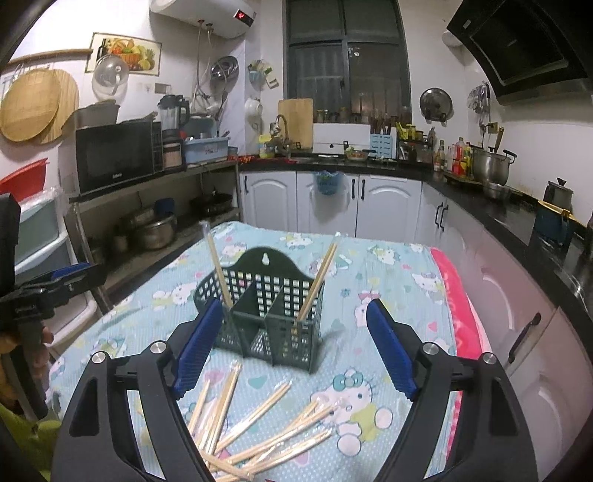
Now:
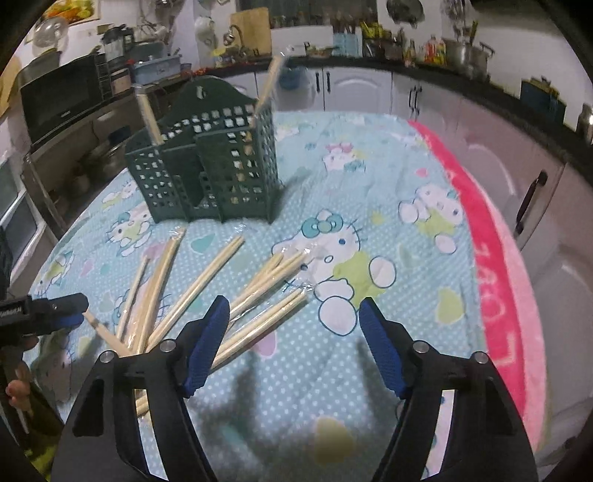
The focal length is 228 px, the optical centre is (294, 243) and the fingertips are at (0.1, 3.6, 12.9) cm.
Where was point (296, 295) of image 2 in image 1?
[324, 431]
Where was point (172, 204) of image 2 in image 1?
[232, 342]
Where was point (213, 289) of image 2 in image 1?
[267, 419]
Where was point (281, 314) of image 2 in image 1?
[314, 442]
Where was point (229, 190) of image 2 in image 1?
[282, 344]
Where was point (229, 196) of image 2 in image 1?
[281, 349]
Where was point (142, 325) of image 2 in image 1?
[212, 435]
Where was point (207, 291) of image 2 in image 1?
[262, 420]
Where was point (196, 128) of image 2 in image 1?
[258, 285]
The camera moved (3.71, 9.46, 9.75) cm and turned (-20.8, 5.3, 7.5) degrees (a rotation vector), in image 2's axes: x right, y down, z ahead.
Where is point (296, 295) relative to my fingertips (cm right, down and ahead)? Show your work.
In image 1: (324, 431)
Lens distortion: too large to triangulate
Depth by eye: about 17.4 cm
Right of the camera = (x - centre x) * depth / focal length = (296 - 294) * 17.4 / 228 = 0.2 cm
Down from the camera = (y - centre y) * depth / focal length = (295 - 243) * 17.4 / 228 = 4.0 cm
Offset = (right, down, depth) - fingertips = (0.2, 4.0, 17.4) - (0.1, 3.6, 12.9) = (0.1, 0.4, 4.5) cm
Between the fingers? no
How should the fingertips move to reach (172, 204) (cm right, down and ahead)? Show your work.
In image 1: (232, 342)
Lens distortion: too large to triangulate
Depth by eye: about 25.4 cm
Right of the camera: about -15.2 cm
Down from the camera: about -4.9 cm
Offset = (right, down, depth) - fingertips = (-15.2, -4.9, 25.4) - (0.1, 3.6, 12.9) = (-15.3, -8.5, 12.5) cm
Between the fingers? no
